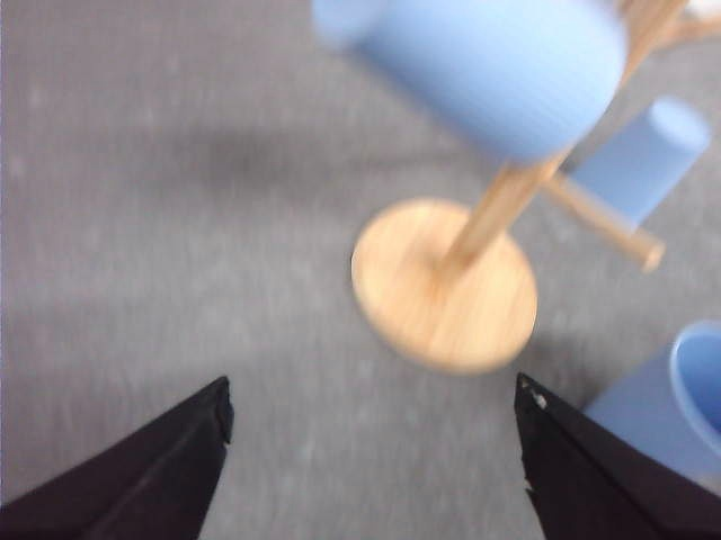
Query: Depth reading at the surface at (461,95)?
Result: 19.5 cm
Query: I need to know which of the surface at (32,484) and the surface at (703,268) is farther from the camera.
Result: The surface at (703,268)
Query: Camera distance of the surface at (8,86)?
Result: 39.9 cm
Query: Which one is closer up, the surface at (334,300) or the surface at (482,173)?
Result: The surface at (334,300)
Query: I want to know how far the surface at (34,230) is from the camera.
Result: 34.3 cm
